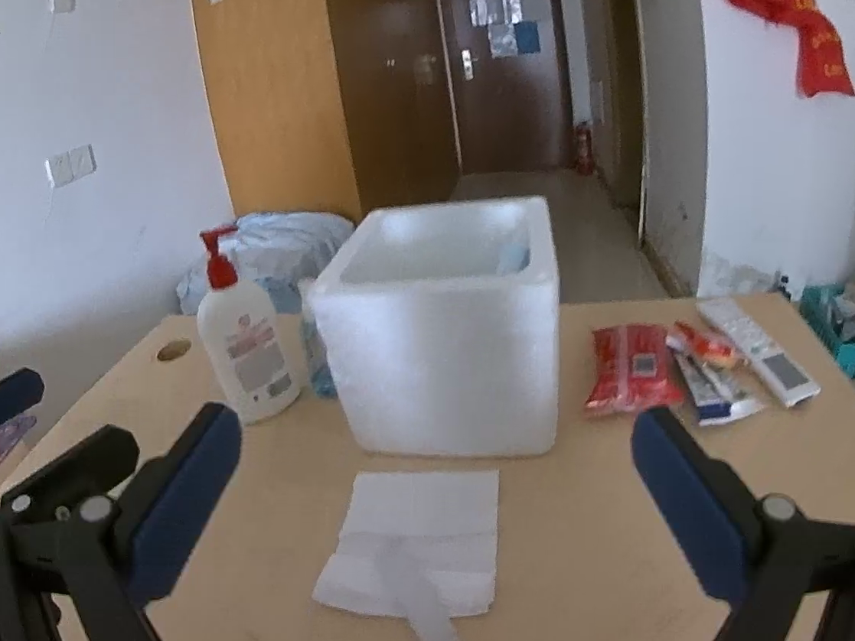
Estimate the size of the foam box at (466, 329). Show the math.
Actual size ≈ 16.5 cm
Opposite edges: (323, 337), (558, 325)
Size in the image = √((558 - 323)² + (337 - 325)²) = 235 px
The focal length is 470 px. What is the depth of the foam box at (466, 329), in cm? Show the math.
Depth = focal length · actual size / size in the image = 470 · 16.5 / 235 = 33.0 cm
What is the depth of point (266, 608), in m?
0.248
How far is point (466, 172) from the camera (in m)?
4.167
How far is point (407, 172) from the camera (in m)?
2.422
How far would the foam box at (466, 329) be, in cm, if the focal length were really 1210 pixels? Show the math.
Depth = focal length · actual size / size in the image = 1210 · 16.5 / 235 = 85.0 cm
